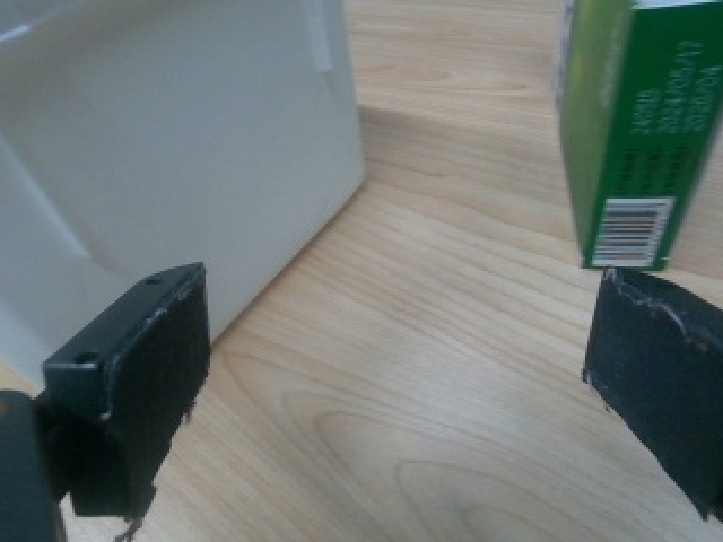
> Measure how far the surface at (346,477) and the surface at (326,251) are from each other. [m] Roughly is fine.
0.10
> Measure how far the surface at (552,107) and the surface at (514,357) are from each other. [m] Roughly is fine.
0.16
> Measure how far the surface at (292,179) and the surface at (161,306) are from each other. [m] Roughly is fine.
0.12
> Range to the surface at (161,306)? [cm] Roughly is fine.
8
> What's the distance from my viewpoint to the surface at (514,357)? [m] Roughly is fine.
0.16
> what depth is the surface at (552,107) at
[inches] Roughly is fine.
10
